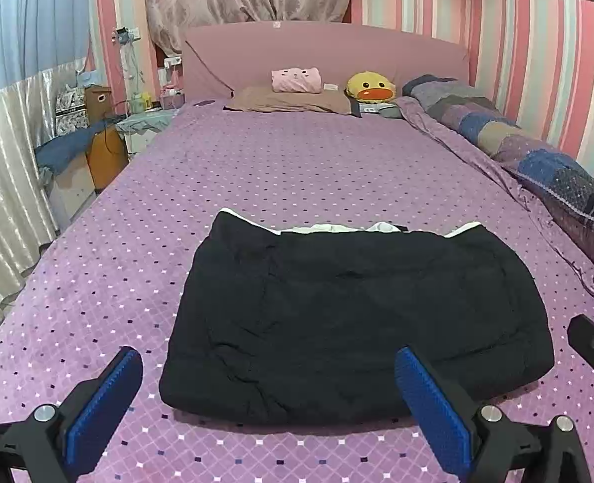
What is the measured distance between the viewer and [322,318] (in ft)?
1.168

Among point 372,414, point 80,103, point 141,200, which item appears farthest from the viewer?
point 80,103

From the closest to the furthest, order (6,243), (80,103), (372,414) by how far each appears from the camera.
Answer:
1. (372,414)
2. (6,243)
3. (80,103)

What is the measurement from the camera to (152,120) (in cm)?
171.7

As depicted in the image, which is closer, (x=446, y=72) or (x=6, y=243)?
(x=6, y=243)

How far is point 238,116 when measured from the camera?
148.0 cm

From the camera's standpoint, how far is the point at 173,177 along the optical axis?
901 mm

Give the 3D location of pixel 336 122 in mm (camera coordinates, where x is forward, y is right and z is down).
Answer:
(1445, 203, -589)

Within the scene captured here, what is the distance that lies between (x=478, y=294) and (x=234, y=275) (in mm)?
334

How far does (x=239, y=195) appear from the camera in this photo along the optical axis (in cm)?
80.8

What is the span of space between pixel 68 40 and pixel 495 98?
296.0 centimetres

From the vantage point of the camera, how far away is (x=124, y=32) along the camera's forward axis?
155.7cm

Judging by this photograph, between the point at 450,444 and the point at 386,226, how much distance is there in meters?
0.572

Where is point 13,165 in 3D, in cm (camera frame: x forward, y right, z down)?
(99.1, -135.7, -41.1)

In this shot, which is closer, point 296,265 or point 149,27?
point 296,265

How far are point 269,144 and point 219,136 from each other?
0.780ft

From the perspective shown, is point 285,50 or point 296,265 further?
point 285,50

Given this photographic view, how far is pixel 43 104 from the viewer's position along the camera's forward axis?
4.501 feet

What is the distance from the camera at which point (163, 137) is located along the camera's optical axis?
124.8 cm

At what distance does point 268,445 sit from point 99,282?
0.441 meters

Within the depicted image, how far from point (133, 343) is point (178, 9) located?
2.115 meters

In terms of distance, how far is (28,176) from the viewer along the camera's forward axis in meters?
1.105

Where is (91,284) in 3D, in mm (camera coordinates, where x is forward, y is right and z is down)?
(504, -401, 78)
